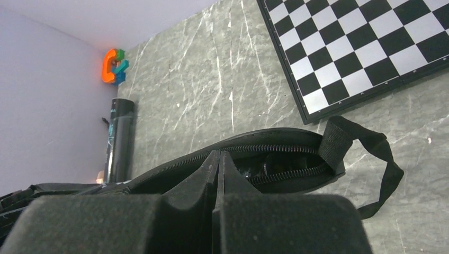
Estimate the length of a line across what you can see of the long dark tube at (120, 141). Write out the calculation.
Actual span ≈ 6.8 cm
Endpoints: (108, 140), (131, 142)
Span in the image = √((131 - 108)² + (142 - 140)²) = 23 px
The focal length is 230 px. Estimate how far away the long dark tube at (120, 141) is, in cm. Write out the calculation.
Depth = focal length × actual span / span in the image = 230 × 6.8 / 23 = 68.0 cm
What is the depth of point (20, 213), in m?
0.25
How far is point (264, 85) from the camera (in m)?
0.50
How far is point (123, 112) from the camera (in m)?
0.72
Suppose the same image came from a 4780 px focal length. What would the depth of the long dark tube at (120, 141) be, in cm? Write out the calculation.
Depth = focal length × actual span / span in the image = 4780 × 6.8 / 23 = 1413.2 cm
